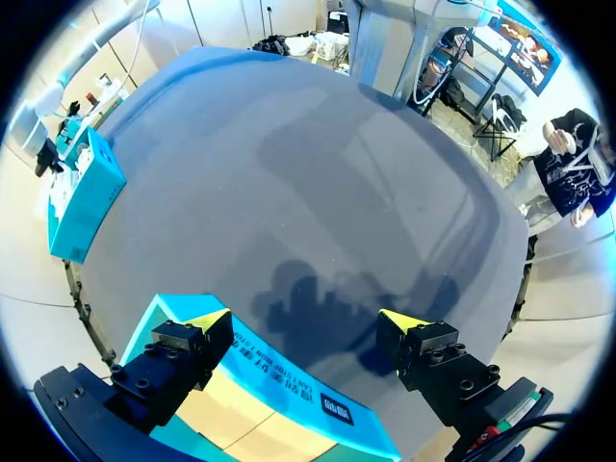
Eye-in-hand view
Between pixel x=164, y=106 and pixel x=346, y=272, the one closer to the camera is pixel x=346, y=272.
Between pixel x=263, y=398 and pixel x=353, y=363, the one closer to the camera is pixel x=263, y=398.
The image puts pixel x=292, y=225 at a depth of 33.9 centimeters.
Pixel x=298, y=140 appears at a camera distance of 38.7 centimeters.
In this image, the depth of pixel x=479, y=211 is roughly 34.8 centimeters.
